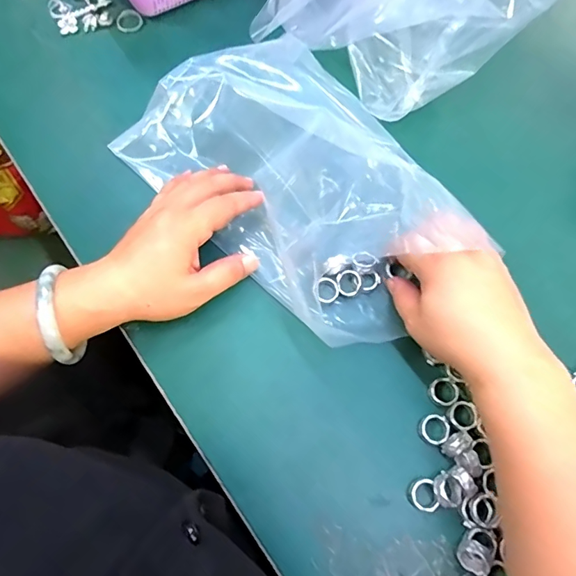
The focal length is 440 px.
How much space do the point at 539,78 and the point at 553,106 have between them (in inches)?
1.18

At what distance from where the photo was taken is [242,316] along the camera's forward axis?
331mm

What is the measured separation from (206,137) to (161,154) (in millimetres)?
48

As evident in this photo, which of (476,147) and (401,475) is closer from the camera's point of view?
(401,475)

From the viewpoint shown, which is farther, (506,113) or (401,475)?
(506,113)

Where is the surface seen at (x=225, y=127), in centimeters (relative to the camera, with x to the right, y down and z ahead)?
(-5.0, -12.8, 35.0)

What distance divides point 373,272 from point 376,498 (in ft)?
0.53

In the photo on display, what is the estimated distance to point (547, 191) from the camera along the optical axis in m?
0.39

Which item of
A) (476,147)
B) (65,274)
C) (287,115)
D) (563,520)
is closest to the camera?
(563,520)

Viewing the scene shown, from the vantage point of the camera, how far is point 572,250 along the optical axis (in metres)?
0.37

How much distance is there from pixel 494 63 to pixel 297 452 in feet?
1.26

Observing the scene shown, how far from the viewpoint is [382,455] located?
0.30 metres

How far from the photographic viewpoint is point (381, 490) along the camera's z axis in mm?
297

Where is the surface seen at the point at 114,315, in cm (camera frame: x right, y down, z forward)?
(-11.6, 1.8, 29.2)

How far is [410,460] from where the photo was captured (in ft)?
0.99

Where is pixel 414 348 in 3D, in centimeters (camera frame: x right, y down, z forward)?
(9.5, 4.5, 32.8)

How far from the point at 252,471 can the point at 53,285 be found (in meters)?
0.18

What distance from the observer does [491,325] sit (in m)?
0.26

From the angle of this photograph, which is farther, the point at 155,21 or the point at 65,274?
the point at 155,21

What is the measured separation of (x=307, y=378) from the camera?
0.32 metres

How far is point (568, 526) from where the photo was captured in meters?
0.21

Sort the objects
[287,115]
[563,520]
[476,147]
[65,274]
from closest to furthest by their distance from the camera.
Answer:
1. [563,520]
2. [65,274]
3. [287,115]
4. [476,147]

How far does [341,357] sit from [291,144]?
0.544ft
